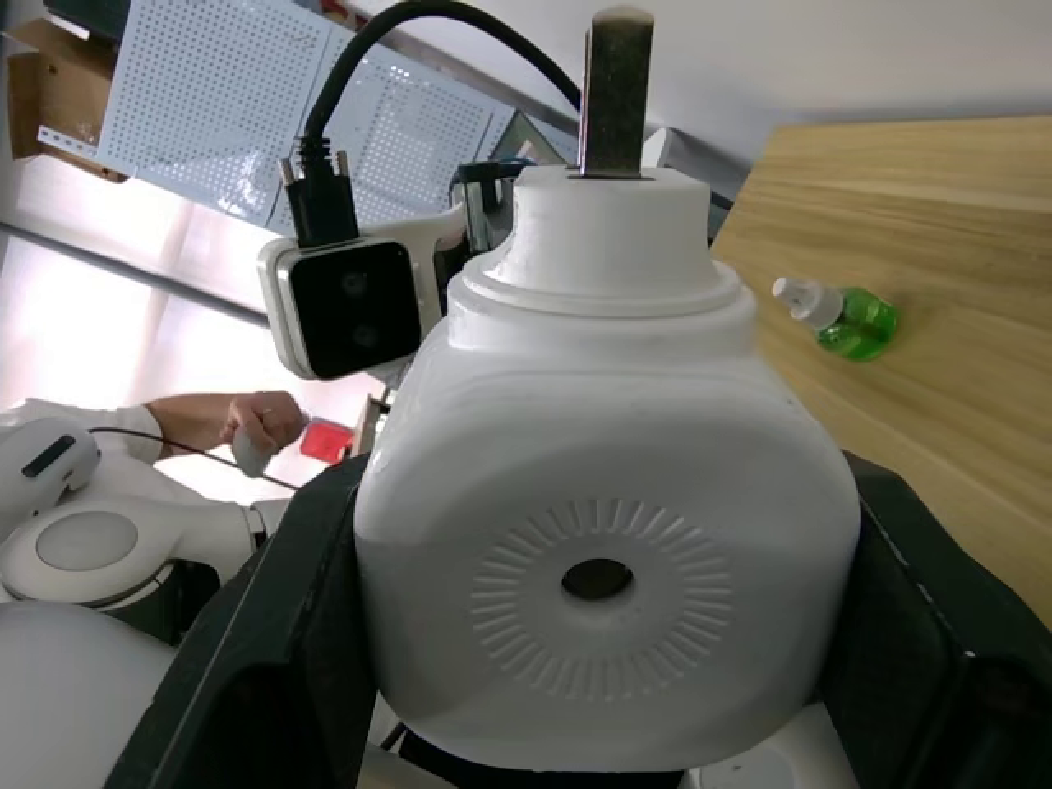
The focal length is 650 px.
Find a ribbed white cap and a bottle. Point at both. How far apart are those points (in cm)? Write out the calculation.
Ribbed white cap: pixel (816, 304), depth ≈ 39.7 cm
Bottle: pixel (852, 321), depth ≈ 40.1 cm
Offset across the image ≈ 2.6 cm
Depth offset = 40.1 - 39.7 = 0.4 cm
Straight-line distance = sqrt(offset across the image^2 + depth offset^2) = sqrt(2.6^2 + 0.4^2) = 2.6 cm
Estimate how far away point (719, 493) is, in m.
0.066
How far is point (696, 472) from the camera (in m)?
0.065
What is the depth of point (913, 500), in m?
0.074
